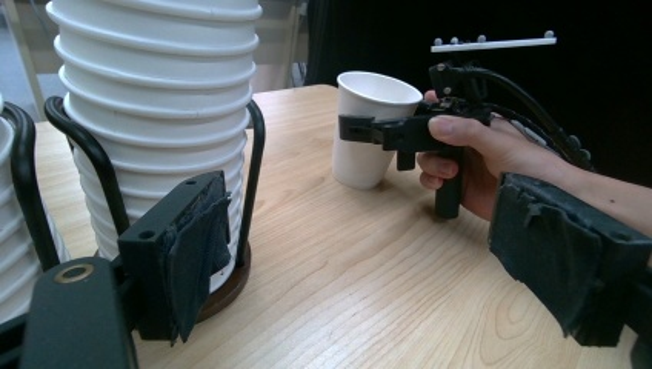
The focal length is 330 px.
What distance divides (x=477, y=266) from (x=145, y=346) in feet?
0.883

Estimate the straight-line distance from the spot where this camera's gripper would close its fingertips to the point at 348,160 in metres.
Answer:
0.252

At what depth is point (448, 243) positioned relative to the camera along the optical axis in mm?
324

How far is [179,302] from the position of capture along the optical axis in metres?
0.073

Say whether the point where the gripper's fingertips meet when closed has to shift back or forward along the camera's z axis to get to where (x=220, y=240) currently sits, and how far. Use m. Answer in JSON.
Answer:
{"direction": "back", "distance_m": 0.018}

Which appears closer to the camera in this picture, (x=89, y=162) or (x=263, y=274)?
(x=89, y=162)

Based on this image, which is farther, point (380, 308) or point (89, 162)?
point (380, 308)

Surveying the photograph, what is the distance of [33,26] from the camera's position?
1159 millimetres

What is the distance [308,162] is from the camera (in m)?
0.407

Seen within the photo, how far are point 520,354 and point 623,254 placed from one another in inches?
8.67

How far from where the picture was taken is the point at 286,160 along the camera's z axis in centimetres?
40.0

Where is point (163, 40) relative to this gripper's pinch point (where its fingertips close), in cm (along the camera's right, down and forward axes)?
(-7.2, -6.1, 1.3)

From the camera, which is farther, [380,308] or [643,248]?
[380,308]

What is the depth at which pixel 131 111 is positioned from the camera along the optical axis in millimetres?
135

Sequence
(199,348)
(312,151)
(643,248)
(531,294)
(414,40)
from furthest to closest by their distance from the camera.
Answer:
(414,40), (312,151), (531,294), (199,348), (643,248)

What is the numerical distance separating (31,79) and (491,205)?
63.58 inches

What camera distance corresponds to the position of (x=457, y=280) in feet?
0.936

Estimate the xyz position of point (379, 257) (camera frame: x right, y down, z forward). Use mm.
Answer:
(48, 65, 292)

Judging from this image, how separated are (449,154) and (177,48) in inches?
9.77

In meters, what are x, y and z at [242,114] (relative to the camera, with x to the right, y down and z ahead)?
(-0.043, -0.036, 0.173)

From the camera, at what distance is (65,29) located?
128 mm

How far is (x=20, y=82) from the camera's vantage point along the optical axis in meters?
1.749

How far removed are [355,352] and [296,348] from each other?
0.039 metres

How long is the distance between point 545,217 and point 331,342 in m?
0.176

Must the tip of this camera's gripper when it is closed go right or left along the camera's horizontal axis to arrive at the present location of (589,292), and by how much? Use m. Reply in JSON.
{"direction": "right", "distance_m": 0.043}

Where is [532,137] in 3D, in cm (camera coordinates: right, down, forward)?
(17.4, -3.8, 27.5)

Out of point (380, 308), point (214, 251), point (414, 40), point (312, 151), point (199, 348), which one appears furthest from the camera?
point (414, 40)
